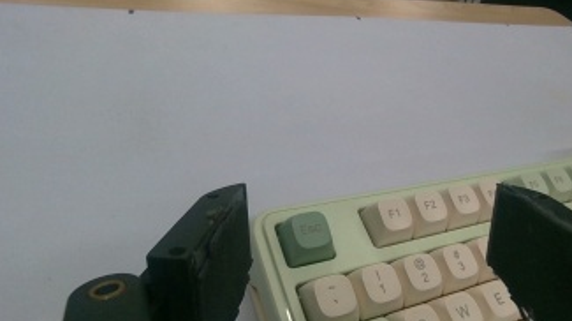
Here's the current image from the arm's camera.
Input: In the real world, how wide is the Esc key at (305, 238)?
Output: 1.9 centimeters
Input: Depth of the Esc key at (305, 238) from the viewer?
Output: 14.0 centimeters
